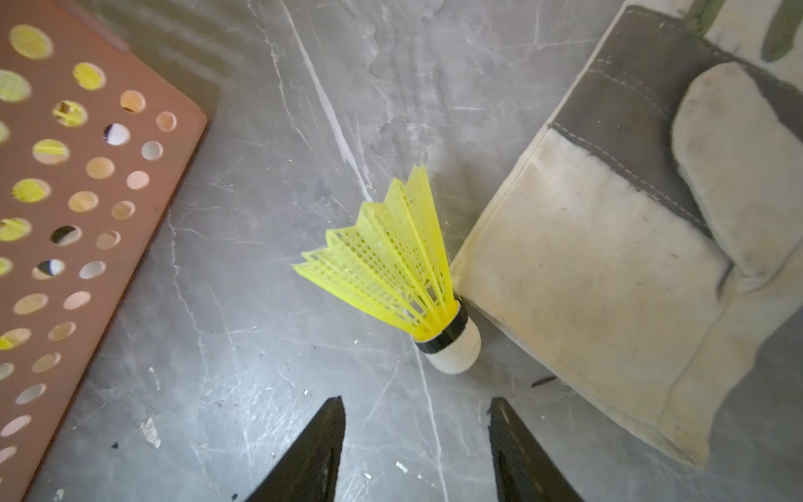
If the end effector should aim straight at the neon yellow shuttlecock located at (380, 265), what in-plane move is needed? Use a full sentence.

Lining up the fingers on the neon yellow shuttlecock located at (380, 265) means moving them 1.1 centimetres to the left and 4.1 centimetres up.

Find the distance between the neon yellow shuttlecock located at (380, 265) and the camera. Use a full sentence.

The neon yellow shuttlecock located at (380, 265) lies at roughly 9.7 centimetres from the camera.

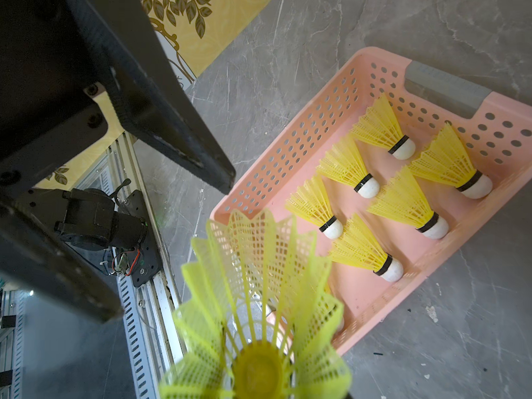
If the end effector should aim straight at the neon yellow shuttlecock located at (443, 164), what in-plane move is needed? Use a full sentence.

Lining up the fingers on the neon yellow shuttlecock located at (443, 164) means moving them 20.5 centimetres to the right and 1.2 centimetres up.

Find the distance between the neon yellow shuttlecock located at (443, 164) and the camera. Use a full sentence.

The neon yellow shuttlecock located at (443, 164) lies at roughly 24.5 centimetres from the camera.

